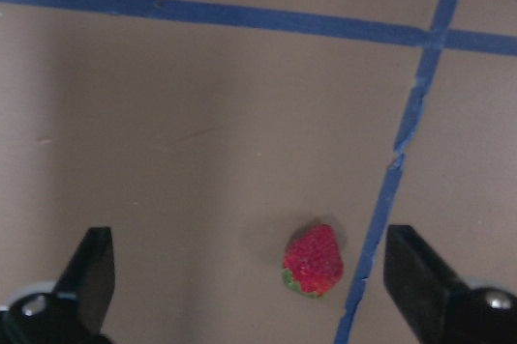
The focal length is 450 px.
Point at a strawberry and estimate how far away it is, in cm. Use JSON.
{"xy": [314, 260], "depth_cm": 23.9}
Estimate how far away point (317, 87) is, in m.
0.23
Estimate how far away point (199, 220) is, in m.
0.25
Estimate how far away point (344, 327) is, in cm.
28.8
